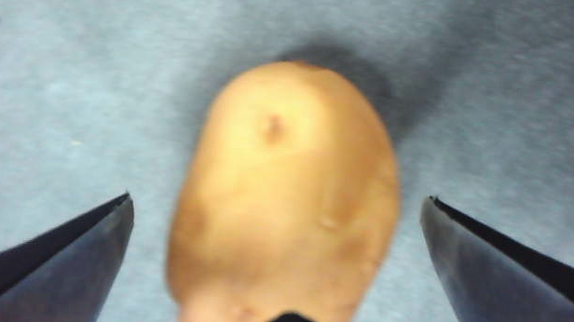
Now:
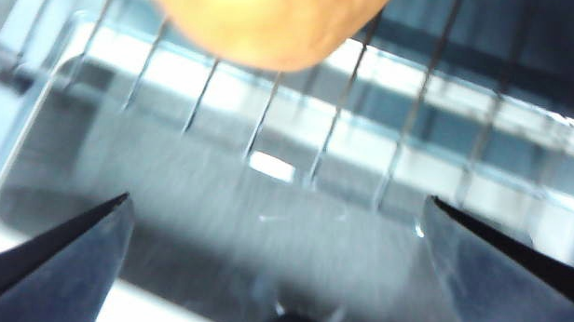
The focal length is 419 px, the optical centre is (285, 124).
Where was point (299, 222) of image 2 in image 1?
out of view
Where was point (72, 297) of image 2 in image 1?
on the gripper
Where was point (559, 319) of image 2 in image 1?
on the gripper
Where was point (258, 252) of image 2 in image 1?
out of view
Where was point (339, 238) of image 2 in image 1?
out of view
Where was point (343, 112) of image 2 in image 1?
out of view
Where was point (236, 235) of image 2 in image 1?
out of view
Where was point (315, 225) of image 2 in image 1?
out of view
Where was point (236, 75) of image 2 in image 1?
out of view
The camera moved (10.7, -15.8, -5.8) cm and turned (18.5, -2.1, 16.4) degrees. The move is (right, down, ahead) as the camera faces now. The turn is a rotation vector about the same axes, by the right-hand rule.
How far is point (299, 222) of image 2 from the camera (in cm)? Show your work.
Same point in image 1: out of view, so can't triangulate
Depth by eye: about 21.8 cm
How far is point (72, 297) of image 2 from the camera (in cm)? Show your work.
Same point in image 1: it moves with the camera, so can't triangulate
Depth by eye: about 6.6 cm
